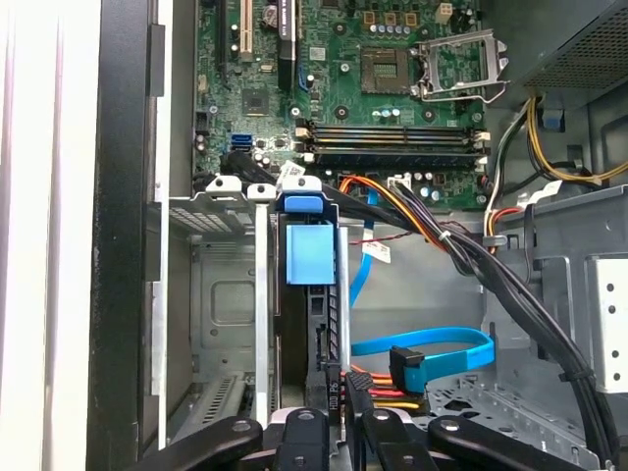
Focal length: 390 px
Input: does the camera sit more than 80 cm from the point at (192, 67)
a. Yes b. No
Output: b
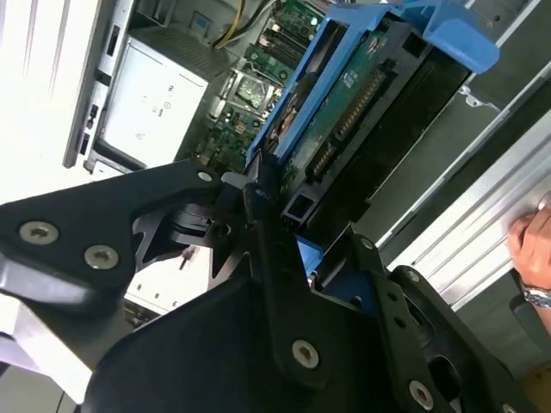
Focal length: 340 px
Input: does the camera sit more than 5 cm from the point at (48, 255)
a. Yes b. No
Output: a
